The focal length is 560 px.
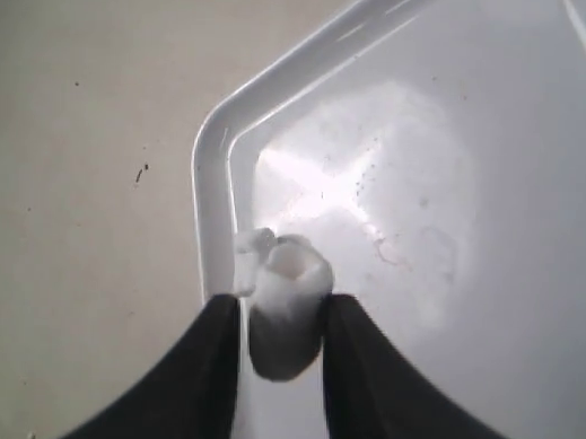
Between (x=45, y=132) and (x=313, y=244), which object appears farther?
(x=45, y=132)

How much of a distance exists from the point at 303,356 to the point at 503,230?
82mm

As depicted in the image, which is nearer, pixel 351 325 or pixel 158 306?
pixel 351 325

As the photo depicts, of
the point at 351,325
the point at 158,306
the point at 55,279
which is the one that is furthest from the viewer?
the point at 55,279

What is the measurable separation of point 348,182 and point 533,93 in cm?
7.0

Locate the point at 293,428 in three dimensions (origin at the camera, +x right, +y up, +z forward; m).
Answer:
(0.000, -0.075, 0.206)

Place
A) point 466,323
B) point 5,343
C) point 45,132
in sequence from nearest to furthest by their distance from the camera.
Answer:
point 466,323 < point 5,343 < point 45,132

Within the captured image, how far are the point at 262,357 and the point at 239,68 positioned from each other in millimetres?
193

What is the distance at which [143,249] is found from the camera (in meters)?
0.301

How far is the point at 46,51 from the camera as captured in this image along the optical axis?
0.467 metres

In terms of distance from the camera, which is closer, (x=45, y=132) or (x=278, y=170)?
(x=278, y=170)

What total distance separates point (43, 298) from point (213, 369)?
32.5cm

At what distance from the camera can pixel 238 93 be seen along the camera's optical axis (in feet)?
0.831

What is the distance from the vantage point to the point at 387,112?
0.201 metres

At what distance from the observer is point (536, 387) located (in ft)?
0.498

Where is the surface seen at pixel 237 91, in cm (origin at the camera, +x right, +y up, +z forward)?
(-2.6, 5.9, 25.4)

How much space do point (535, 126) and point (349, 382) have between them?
108 mm

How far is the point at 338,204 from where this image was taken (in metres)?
0.209

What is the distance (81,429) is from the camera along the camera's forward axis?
70mm

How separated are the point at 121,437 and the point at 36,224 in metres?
0.376

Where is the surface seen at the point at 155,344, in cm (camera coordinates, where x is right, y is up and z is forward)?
(-6.7, -6.1, 27.7)

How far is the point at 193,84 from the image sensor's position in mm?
301

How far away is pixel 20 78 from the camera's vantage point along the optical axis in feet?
1.631
